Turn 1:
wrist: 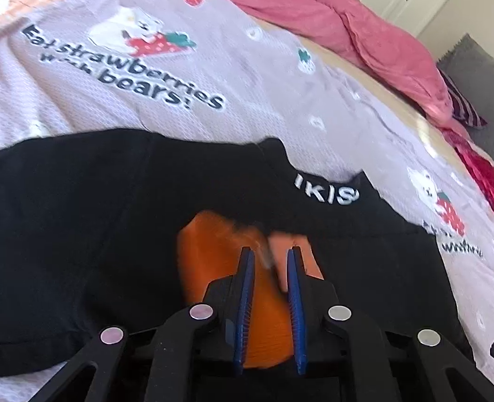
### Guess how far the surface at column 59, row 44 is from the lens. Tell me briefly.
It's about 24.0 cm away.

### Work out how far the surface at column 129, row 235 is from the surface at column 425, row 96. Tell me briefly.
Around 118.4 cm.

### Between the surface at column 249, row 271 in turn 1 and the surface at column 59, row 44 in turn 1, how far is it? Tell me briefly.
That's roughly 32.0 cm.

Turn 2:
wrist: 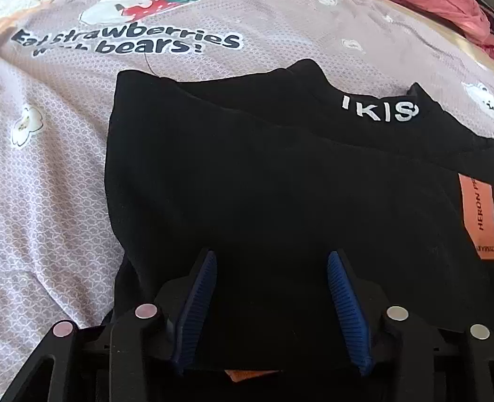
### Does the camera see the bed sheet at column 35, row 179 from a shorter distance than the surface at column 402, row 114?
yep

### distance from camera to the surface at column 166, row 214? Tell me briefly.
I'd estimate 12.3 cm.

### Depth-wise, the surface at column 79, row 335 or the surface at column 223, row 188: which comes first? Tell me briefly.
Closer: the surface at column 79, row 335

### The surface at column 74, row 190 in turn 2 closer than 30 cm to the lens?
yep

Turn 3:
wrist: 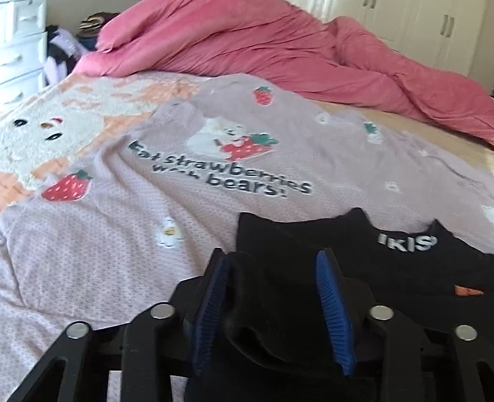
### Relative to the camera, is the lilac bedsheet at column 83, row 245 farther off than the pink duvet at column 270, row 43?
nope

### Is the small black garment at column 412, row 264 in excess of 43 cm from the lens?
nope

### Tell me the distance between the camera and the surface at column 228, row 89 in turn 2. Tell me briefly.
Roughly 19.3 cm from the viewpoint.

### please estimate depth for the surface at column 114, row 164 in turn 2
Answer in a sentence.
The surface at column 114, row 164 in turn 2 sits about 13.2 cm away.

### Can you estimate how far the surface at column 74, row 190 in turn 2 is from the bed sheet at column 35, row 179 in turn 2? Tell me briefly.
Somewhere around 2.6 cm.

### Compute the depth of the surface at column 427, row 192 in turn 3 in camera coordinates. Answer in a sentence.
The camera is 44.5 cm from the surface at column 427, row 192 in turn 3.

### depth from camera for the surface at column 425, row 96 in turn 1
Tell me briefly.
Maybe 94.2 cm.

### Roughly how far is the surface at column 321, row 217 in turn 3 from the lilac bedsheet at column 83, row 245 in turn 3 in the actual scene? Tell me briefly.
About 26.9 cm, straight-line.

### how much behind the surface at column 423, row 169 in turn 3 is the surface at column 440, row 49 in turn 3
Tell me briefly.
Something like 146.1 cm.

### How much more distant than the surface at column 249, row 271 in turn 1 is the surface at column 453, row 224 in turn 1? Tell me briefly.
Looks like 34.4 cm.

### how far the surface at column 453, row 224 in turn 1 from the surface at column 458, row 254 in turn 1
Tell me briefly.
It's about 9.0 cm.

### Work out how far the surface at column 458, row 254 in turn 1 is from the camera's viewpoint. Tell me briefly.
I'd estimate 38.2 cm.

